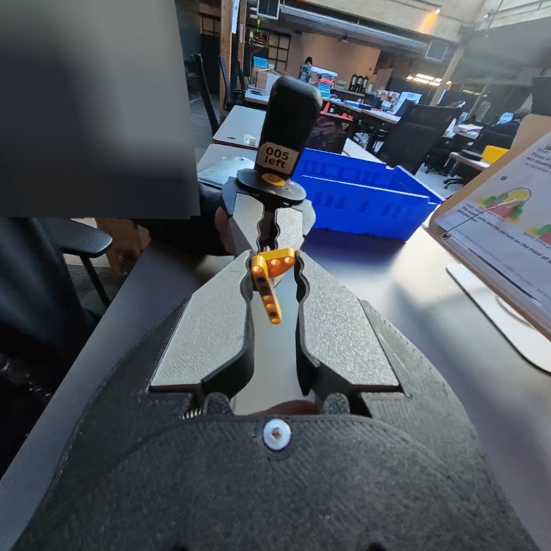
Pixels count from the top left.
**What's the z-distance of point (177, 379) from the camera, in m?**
0.064 m

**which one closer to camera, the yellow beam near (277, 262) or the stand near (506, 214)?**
the yellow beam

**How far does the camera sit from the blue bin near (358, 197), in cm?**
42.6 cm

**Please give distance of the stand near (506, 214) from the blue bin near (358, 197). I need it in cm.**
21.3 cm

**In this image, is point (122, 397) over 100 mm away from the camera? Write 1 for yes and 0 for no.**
0

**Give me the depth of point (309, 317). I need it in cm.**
8.6 cm

